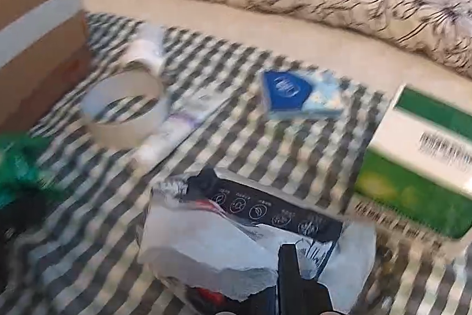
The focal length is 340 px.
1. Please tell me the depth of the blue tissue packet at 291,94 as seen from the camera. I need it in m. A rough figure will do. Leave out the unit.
0.30
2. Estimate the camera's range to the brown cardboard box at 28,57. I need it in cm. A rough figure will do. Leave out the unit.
24
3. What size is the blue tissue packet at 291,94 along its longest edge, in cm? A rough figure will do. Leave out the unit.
7
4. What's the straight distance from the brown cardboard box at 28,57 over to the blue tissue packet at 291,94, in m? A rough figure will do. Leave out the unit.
0.25
